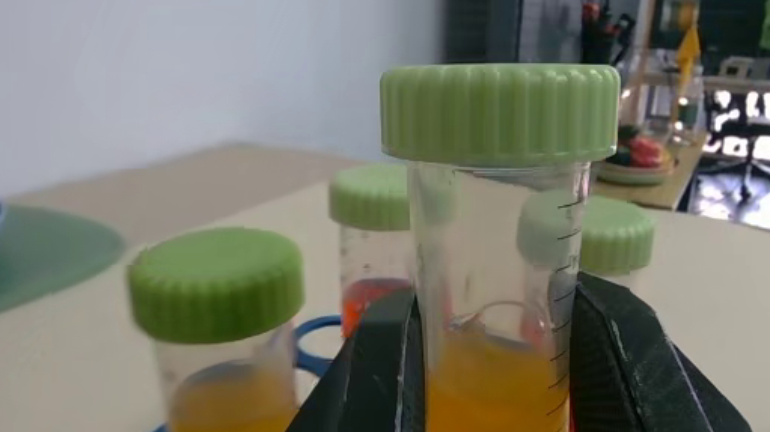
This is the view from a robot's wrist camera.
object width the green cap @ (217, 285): 3.4 cm
